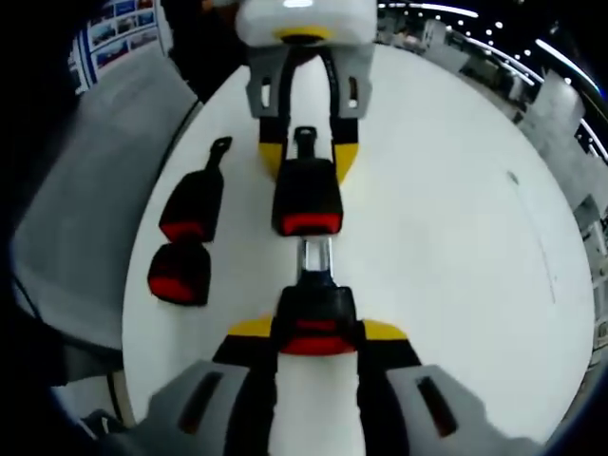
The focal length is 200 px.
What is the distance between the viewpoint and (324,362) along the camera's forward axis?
12.1cm

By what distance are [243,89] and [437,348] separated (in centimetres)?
51.7

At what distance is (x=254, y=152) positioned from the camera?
22.2cm

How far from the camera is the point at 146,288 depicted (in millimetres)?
139

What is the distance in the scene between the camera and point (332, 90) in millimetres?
129

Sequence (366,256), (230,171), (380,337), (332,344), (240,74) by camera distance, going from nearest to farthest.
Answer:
(380,337) → (332,344) → (366,256) → (230,171) → (240,74)

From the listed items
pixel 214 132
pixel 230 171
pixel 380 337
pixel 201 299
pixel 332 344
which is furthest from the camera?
pixel 214 132

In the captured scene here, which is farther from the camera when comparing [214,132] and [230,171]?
[214,132]

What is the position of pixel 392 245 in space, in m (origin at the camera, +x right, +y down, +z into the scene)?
(0.074, 0.012, 0.166)

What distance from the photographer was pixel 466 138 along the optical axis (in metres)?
0.28

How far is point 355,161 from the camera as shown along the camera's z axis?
21.6 cm

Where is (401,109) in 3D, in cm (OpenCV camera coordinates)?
(17.5, -23.4, 30.1)

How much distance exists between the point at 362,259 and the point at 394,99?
1.217ft

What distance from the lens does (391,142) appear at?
24.1 cm

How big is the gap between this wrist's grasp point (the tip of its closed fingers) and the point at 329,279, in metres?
0.03

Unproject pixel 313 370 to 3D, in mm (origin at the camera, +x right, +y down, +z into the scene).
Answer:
(3, 98, 118)

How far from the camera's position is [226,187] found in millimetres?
195

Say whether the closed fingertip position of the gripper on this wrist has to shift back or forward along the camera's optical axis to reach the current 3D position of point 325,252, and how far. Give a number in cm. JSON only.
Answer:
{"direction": "forward", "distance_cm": 3.2}

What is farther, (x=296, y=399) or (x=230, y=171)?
(x=230, y=171)

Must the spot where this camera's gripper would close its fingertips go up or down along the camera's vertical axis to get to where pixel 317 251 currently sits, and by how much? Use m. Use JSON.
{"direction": "up", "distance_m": 0.047}

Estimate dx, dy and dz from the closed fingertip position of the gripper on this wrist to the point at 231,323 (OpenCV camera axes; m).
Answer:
(-0.063, 0.007, 0.007)

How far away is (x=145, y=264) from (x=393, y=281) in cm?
23.3

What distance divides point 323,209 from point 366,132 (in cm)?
17.5

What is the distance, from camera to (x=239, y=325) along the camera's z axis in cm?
9.2

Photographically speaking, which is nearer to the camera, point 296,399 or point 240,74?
point 296,399

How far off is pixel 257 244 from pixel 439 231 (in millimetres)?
176

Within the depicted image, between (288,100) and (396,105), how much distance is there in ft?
0.94
